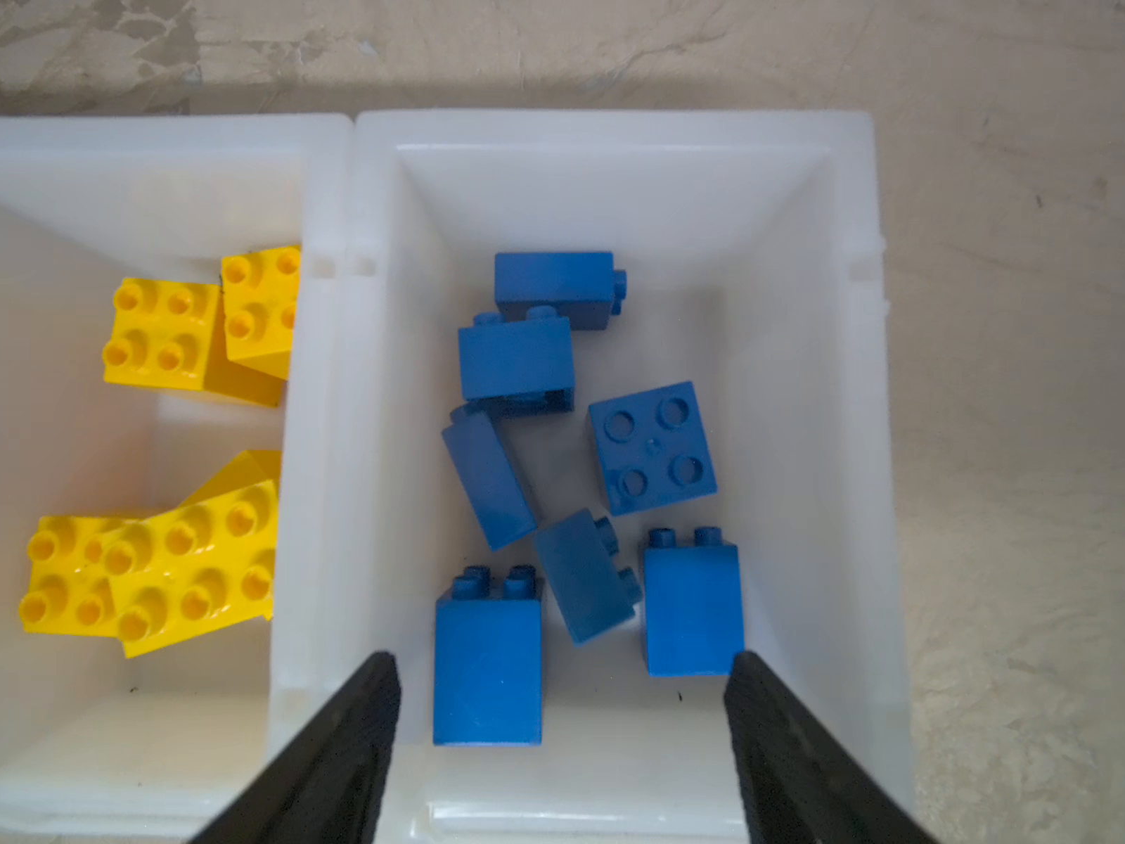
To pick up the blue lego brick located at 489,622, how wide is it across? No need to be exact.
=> 3 cm
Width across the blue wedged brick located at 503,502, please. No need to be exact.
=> 2 cm
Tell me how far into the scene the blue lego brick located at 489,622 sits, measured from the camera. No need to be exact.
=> 14 cm
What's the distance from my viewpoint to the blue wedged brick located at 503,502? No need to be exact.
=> 14 cm
